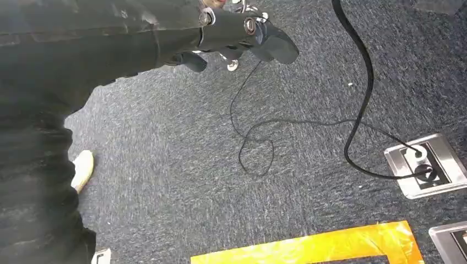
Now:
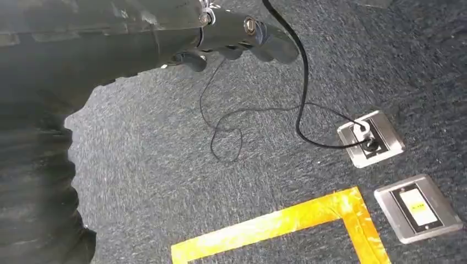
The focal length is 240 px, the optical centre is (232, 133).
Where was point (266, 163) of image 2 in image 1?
[299, 181]
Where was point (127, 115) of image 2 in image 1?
[155, 116]
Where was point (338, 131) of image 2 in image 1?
[386, 154]
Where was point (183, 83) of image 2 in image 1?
[213, 87]
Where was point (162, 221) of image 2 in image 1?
[183, 229]
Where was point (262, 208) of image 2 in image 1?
[292, 230]
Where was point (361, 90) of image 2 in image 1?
[416, 108]
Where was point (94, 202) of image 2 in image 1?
[117, 201]
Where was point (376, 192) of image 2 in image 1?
[432, 230]
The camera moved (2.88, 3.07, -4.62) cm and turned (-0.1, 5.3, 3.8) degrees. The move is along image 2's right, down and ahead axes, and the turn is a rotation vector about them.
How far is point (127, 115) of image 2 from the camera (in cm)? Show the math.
Match in image 1: (155, 116)
Lens distortion: small
Corrected for the turn = (155, 116) rotated by (0.1, -5.3, -3.8) degrees = (129, 121)
Disparity in y = 121 − 115 = 6 px, too small to triangulate
Depth ≈ 116.0 cm
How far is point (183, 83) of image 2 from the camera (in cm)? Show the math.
Match in image 1: (213, 87)
Lens distortion: small
Corrected for the turn = (213, 87) rotated by (0.1, -5.3, -3.8) degrees = (187, 88)
Disparity in y = 88 − 83 = 5 px, too small to triangulate
Depth ≈ 102.6 cm
